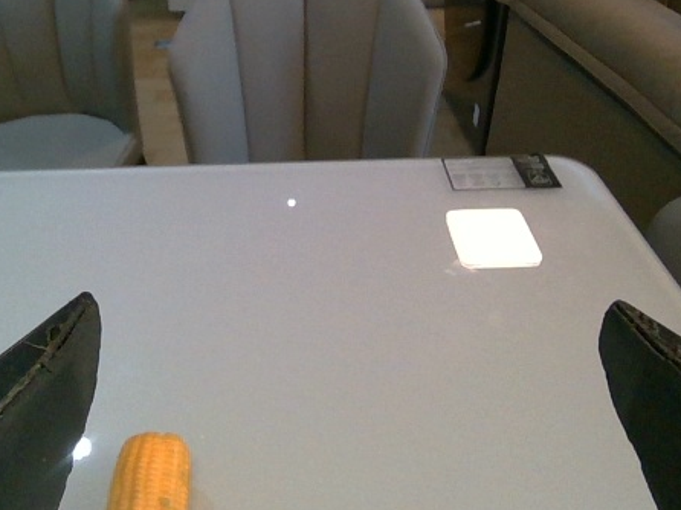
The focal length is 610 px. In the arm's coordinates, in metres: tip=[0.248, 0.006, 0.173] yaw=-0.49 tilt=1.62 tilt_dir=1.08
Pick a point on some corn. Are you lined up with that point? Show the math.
Corn: at (151, 477)
Going straight down, the gripper lands: below the picture
Offset right in the picture: about -0.111 m
Offset up in the picture: about 0.173 m
Picture right, in the arm's axes = (cos(yaw), sin(yaw)) = (cos(-0.49), sin(-0.49)) = (0.882, -0.471)
Picture up, in the arm's axes = (-sin(yaw), cos(yaw)) = (0.471, 0.882)
Move = offset right * picture right + offset up * picture up = -0.111 * (0.882, -0.471) + 0.173 * (0.471, 0.882) = (-0.016, 0.205) m
New position = tip + move = (0.248, 0.006) + (-0.016, 0.205) = (0.232, 0.211) m
Length of the move = sqrt((-0.016)^2 + 0.205^2) = 0.206 m
Lined up (within 0.02 m)? 0.206 >= 0.02, so no
